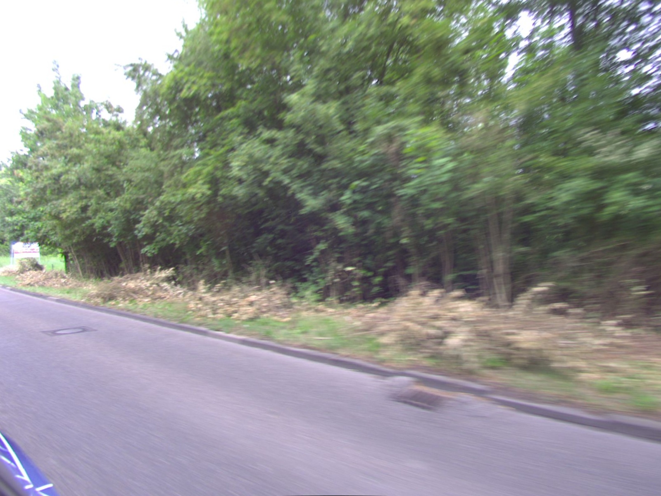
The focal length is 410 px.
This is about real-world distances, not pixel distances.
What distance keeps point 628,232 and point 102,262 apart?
2202cm

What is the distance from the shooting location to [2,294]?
17.0 m

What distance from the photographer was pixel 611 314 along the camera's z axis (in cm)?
614

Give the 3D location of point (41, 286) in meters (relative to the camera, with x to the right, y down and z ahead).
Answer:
(-12.00, 1.55, 17.36)

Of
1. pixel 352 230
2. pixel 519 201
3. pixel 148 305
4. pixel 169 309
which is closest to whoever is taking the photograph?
pixel 519 201

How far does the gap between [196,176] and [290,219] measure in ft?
11.2

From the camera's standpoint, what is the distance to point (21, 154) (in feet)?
96.0

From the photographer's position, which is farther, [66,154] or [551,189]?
[66,154]

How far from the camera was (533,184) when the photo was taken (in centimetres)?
691

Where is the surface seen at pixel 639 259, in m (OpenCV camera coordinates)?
(5.06, 0.18, 6.67)

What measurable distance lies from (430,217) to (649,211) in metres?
3.53

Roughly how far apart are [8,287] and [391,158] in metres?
19.4

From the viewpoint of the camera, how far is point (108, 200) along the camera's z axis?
52.5ft

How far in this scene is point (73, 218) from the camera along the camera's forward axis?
16.6 metres

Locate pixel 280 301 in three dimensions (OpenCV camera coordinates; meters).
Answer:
(-1.01, 1.04, 8.32)

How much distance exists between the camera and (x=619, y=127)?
5.99m

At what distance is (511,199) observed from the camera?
7.43m

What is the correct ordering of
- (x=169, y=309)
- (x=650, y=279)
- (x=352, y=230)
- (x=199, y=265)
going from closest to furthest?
(x=650, y=279)
(x=352, y=230)
(x=169, y=309)
(x=199, y=265)

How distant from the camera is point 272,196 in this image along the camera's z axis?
962 centimetres

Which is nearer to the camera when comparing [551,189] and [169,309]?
[551,189]

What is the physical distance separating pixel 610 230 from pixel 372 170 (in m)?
4.69

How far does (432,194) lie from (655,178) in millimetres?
3361
